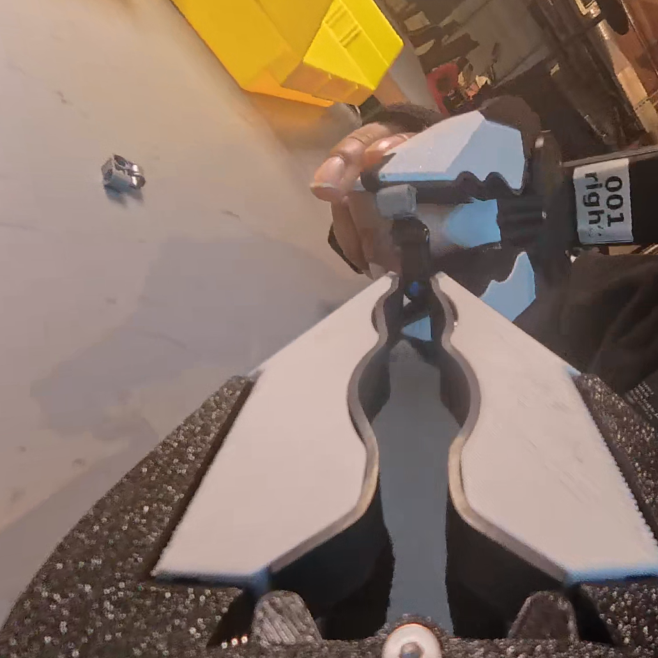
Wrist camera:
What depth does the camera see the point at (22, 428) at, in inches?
~5.9 in
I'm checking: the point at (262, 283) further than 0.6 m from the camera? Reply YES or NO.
NO
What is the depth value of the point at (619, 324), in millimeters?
~372 mm
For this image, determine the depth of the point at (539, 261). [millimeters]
~219 mm
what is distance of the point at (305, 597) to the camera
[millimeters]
~68 mm
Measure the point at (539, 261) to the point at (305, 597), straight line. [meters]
~0.191 m
